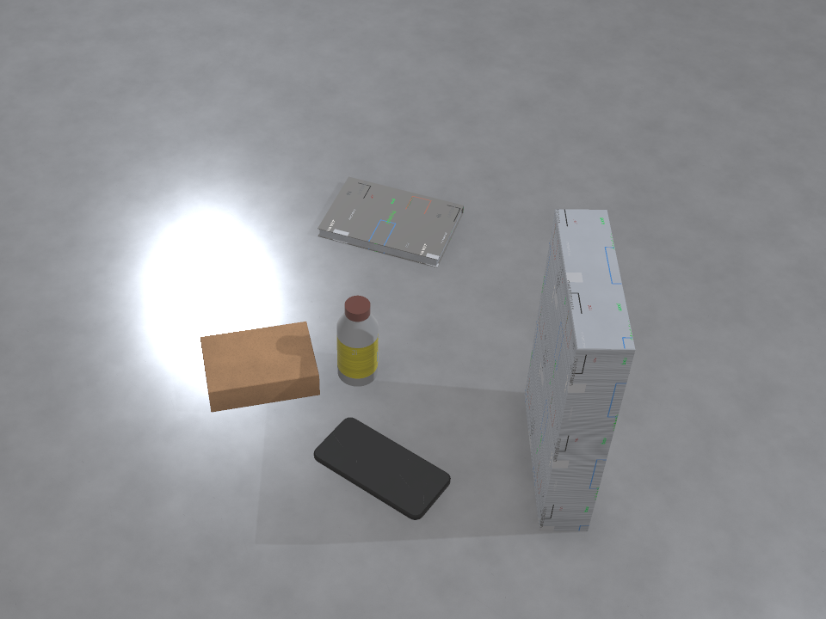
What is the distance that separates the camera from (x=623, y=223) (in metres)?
1.62

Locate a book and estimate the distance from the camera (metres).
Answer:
(391, 221), 1.581 metres

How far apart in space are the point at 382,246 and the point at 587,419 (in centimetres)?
51.8

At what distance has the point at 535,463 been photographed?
129.4 centimetres

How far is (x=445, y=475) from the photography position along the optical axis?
1298 mm

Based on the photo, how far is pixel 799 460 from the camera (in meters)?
1.34

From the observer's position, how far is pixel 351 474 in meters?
1.30

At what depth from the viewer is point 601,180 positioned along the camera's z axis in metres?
1.68

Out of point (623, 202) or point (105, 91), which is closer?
point (623, 202)

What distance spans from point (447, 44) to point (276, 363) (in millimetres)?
777

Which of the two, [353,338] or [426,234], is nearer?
[353,338]

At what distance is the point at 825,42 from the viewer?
6.415ft

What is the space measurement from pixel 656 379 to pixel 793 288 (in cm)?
26.8

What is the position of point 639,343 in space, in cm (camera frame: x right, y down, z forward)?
(28.9, 4.3, 146.0)

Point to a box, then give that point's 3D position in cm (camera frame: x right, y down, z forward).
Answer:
[576, 368], at (15.2, 5.5, 106.3)

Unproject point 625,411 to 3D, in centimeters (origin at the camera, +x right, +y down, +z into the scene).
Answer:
(25.6, 12.3, 138.3)

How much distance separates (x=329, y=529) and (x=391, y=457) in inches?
4.47

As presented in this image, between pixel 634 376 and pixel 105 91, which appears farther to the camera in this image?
pixel 105 91

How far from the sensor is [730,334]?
58.10 inches
